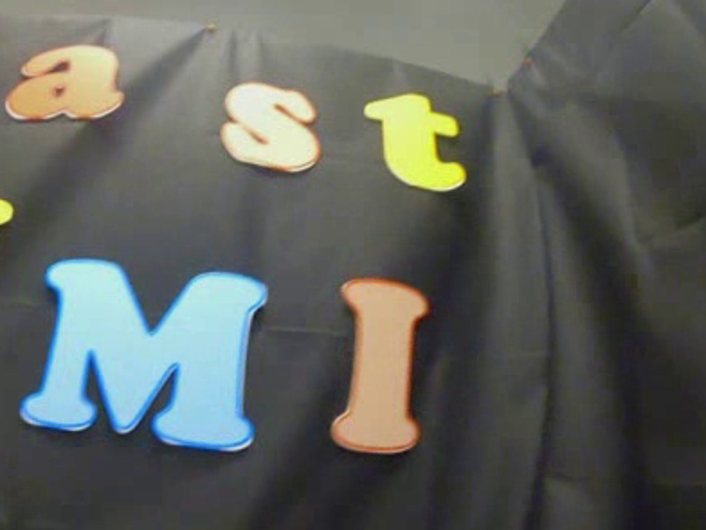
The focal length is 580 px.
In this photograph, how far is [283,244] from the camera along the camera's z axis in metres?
0.680

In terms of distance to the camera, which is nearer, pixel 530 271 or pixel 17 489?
pixel 17 489

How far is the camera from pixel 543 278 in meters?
0.764

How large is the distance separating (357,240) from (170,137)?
0.892 feet

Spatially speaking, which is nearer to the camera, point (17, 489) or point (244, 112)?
point (17, 489)

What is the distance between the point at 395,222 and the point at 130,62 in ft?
1.376

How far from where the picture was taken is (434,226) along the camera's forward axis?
748 millimetres

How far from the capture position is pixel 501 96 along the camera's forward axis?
2.384 feet

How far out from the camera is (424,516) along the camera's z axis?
0.631 meters

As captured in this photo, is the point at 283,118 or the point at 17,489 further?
the point at 283,118

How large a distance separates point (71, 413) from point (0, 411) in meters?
0.079

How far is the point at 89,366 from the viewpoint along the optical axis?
55.2cm

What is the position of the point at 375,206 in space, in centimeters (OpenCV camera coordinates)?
(3.2, -8.2, 73.1)

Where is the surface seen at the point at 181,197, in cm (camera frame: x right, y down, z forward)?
(-20.0, -9.3, 66.9)

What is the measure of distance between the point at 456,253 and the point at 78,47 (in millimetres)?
595

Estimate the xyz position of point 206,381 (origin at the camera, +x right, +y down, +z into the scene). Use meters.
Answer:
(-0.153, 0.140, 0.586)

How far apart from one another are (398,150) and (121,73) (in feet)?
1.246

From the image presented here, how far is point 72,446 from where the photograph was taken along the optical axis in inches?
20.33

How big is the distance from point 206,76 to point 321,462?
56.1cm

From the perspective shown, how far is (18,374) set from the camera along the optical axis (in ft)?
1.722

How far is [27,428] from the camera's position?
0.506 m
